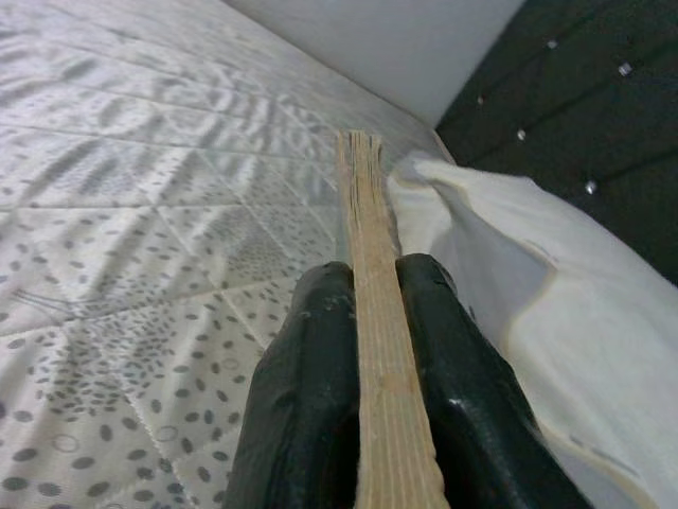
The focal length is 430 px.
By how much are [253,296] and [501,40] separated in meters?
1.160

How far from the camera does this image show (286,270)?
40.1 centimetres

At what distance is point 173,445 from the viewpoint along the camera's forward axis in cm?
22.6

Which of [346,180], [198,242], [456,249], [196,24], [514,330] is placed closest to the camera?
[346,180]

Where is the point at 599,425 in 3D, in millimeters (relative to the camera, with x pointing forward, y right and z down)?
(249, 150, 99)

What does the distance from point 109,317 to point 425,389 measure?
256mm

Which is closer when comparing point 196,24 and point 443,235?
point 443,235

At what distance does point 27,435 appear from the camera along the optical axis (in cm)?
19.8

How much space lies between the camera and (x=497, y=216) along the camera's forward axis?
0.427m

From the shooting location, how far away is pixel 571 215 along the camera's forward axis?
44.3cm

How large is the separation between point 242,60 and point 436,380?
89.2 cm

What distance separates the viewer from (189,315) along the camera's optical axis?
0.981 ft

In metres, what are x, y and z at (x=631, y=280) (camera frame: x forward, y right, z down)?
(0.349, 0.238, 0.021)

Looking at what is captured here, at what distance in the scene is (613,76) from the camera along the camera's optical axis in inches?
30.37

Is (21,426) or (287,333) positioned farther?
(21,426)

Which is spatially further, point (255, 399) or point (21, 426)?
point (21, 426)

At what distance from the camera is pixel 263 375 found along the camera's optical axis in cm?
6.5

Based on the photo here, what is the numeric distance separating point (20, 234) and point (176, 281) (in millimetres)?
99

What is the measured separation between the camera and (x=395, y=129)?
107.5 centimetres

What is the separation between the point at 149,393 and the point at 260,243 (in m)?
0.193

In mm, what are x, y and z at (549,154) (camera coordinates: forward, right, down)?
(840, 410, -196)

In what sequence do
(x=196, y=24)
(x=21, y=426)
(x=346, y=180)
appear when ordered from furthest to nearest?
(x=196, y=24) > (x=21, y=426) > (x=346, y=180)

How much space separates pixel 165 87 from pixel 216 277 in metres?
0.346
